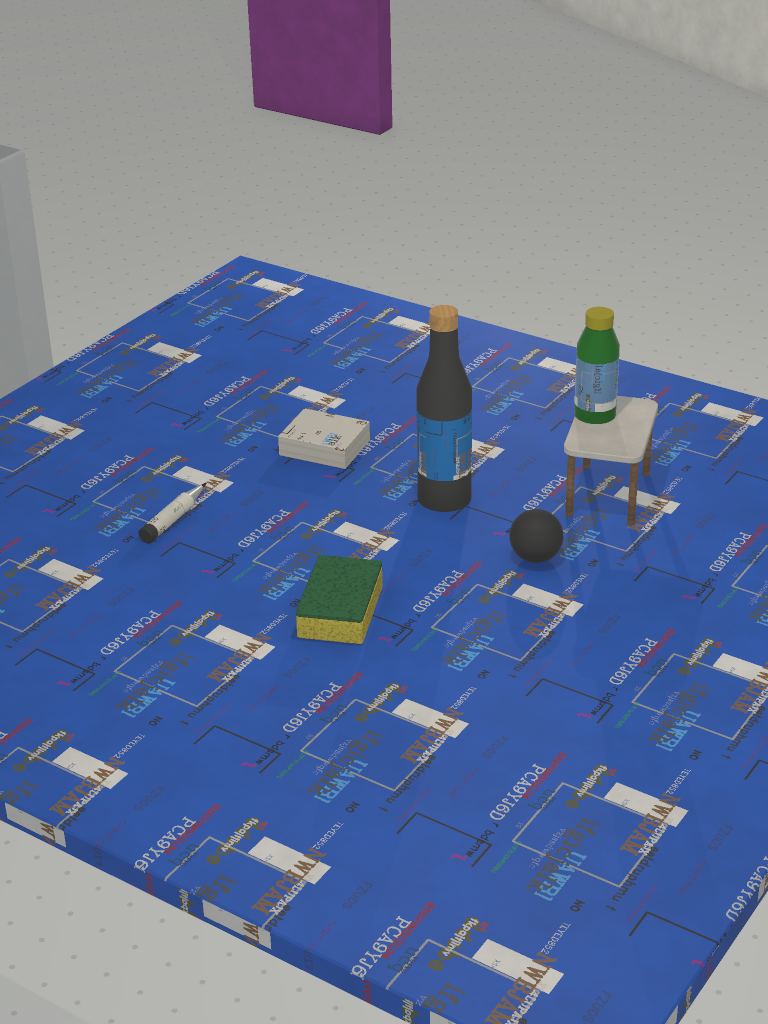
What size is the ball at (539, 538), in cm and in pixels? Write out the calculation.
Real size ≈ 5.5 cm
Opposite edges: (517, 517), (555, 554)
Size in the image = sqrt((555 - 517)^2 + (554 - 517)^2) = 53 px
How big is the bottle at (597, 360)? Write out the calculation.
Real size ≈ 12.9 cm
Opposite edges: (594, 423), (600, 307)
Size in the image = sqrt((600 - 594)^2 + (423 - 307)^2) = 116 px
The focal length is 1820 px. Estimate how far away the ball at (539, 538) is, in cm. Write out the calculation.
Distance = focal length * real size / size in the image = 1820 * 5.5 / 53 = 188.9 cm
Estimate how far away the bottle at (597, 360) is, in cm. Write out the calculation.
Distance = focal length * real size / size in the image = 1820 * 12.9 / 116 = 202.4 cm
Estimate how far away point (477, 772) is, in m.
1.644
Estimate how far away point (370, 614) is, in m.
1.834
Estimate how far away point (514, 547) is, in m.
1.905
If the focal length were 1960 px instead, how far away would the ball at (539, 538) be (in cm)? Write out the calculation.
Distance = focal length * real size / size in the image = 1960 * 5.5 / 53 = 203.4 cm
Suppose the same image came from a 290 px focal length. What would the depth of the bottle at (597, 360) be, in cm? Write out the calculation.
Distance = focal length * real size / size in the image = 290 * 12.9 / 116 = 32.2 cm
